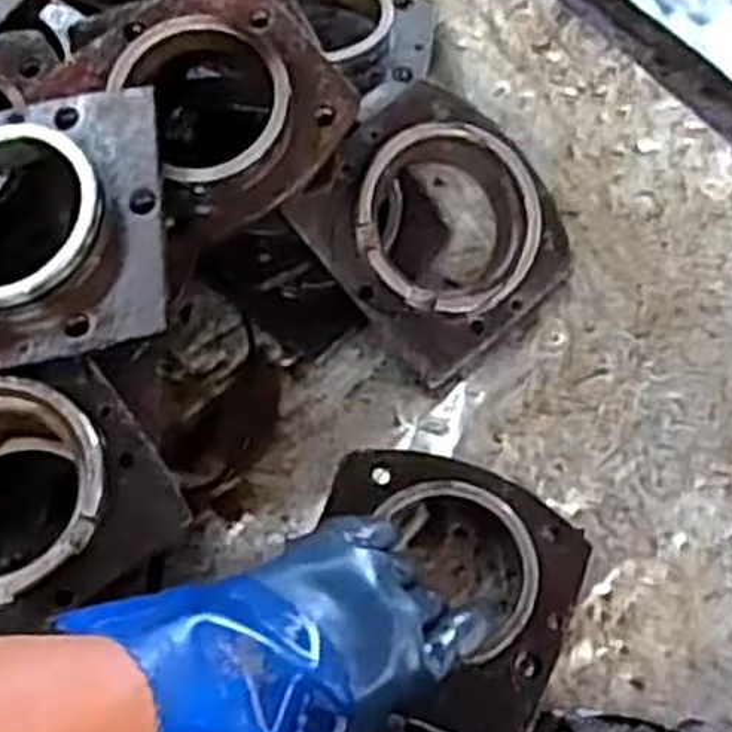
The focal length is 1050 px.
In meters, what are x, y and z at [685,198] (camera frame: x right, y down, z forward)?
(0.210, -0.110, 0.695)

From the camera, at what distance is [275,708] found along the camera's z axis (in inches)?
17.07

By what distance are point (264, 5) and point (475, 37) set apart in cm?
17.2

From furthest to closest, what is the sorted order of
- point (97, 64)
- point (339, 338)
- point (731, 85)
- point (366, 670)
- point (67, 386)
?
point (731, 85) > point (339, 338) > point (97, 64) > point (67, 386) > point (366, 670)

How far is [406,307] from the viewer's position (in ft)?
2.121

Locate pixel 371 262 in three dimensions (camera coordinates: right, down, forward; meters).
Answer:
(0.003, -0.062, 0.643)

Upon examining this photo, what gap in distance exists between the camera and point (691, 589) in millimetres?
616

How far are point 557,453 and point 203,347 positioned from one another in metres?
0.236

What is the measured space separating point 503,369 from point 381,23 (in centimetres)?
24.3

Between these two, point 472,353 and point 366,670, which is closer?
point 366,670

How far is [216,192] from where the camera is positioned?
24.21 inches

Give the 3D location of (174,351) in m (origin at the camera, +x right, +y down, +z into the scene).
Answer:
(-0.123, -0.009, 0.680)

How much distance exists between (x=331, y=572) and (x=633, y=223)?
34.1cm

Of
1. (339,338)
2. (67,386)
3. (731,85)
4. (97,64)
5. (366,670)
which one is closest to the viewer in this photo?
(366,670)

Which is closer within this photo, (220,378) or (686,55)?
(220,378)

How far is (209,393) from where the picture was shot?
0.674 m

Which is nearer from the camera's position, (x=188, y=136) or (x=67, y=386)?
(x=67, y=386)

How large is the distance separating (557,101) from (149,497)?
1.288 feet

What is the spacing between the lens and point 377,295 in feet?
2.125

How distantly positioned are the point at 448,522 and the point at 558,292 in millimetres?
170

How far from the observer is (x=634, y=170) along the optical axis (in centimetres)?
70.3

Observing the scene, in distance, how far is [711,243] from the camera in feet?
2.254

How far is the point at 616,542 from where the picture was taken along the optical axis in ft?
2.030
